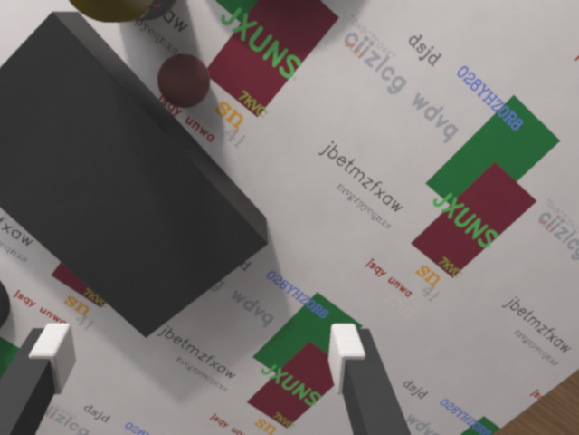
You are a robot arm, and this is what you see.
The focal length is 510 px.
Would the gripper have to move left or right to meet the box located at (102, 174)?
left
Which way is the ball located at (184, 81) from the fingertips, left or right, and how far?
left 1.2 in
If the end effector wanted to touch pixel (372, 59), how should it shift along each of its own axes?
right 4.8 in; up 1.9 in; forward 12.4 in
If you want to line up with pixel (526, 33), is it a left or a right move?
right
